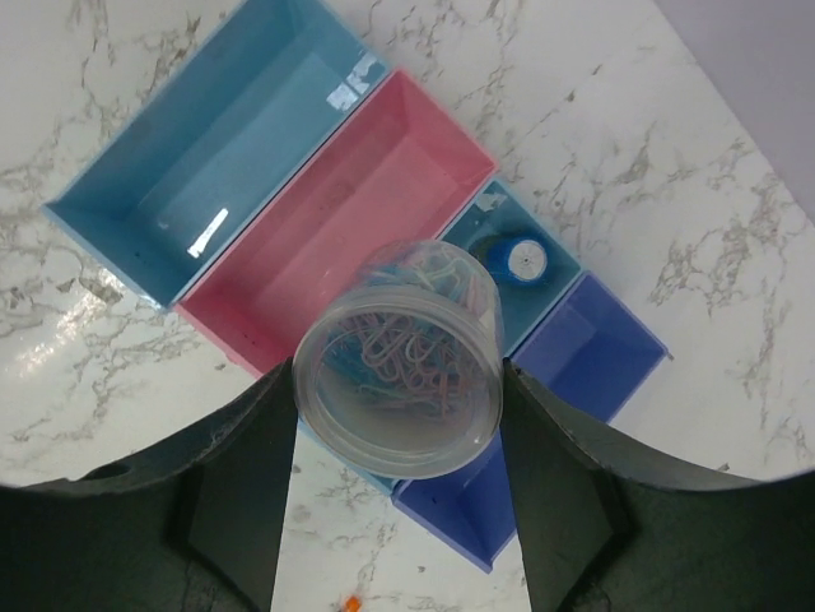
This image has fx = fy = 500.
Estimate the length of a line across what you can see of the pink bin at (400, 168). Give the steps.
Physical span ≈ 16.5 cm
Edges: (227, 351), (449, 118)
Span in the image = √((449 − 227)² + (351 − 118)²) = 322 px
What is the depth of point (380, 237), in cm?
32.5
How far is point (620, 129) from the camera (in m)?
0.348
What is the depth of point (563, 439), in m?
0.089
